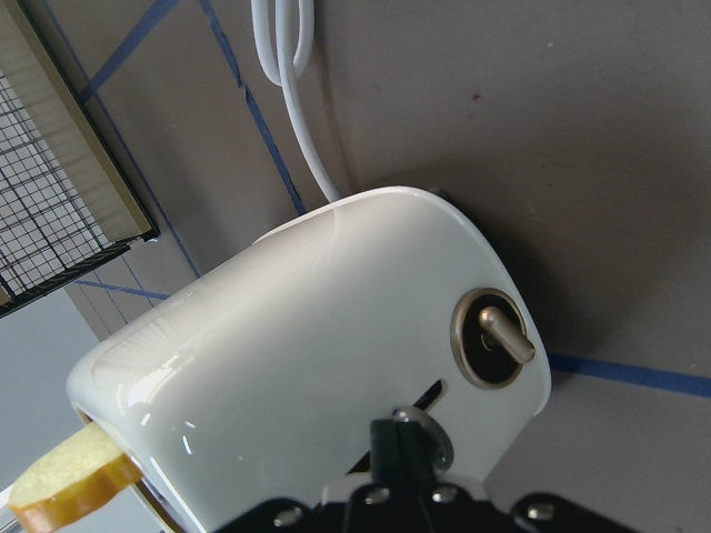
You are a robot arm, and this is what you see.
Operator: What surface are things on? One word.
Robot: Table
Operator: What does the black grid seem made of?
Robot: Metal wire
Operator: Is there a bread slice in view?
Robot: Yes, a bread slice
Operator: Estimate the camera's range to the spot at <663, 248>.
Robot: about 18.0 centimeters
